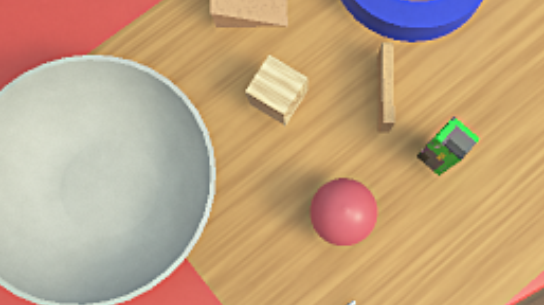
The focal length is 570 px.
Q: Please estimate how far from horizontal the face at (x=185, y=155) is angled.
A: About 45 degrees.
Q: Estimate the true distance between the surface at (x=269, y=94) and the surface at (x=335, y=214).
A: About 3 in.
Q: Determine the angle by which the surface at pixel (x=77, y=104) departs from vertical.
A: About 45 degrees.
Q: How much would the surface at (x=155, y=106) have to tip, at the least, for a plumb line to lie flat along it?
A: About 40 degrees.
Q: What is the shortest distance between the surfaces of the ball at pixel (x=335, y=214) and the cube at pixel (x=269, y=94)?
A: About 2 in.
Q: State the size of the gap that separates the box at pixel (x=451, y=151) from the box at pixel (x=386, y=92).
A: About 1 in.
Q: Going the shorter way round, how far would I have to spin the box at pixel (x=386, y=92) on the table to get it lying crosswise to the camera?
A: About 89 degrees.
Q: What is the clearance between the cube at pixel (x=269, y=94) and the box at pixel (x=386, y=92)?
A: About 2 in.
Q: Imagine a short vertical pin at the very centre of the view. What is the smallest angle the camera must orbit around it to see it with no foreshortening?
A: About 78 degrees.
